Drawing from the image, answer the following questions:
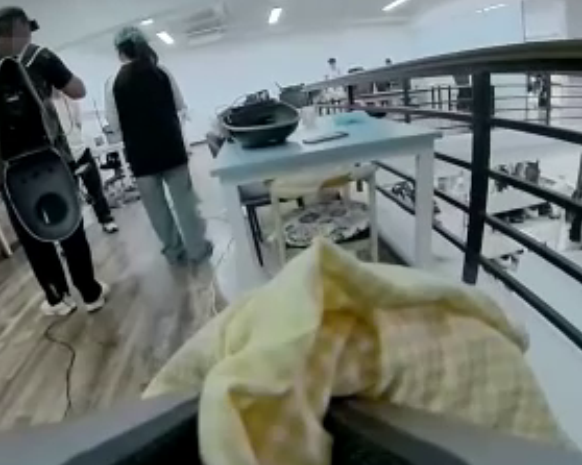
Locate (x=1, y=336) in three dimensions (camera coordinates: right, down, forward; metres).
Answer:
(-1.822, 0.655, 1.482)

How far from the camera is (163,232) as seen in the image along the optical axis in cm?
201.1

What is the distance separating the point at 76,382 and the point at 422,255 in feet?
5.247

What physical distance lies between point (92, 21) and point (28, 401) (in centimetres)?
362.1

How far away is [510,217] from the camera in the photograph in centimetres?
483.3

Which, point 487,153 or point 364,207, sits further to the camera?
point 364,207

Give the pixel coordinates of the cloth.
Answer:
[343,336]

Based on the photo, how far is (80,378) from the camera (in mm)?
1167

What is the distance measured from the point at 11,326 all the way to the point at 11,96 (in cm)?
145.9

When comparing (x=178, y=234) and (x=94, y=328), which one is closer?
(x=94, y=328)

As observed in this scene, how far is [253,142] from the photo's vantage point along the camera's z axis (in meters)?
1.150

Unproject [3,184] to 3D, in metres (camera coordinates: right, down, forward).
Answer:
(-1.392, -0.244, 1.188)

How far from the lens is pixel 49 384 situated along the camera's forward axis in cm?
113.1

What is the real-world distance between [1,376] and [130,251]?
138.5cm

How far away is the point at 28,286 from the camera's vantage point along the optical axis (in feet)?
6.821

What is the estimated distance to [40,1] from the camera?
2435 millimetres

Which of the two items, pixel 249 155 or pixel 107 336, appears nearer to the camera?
pixel 249 155

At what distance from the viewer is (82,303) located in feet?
5.748
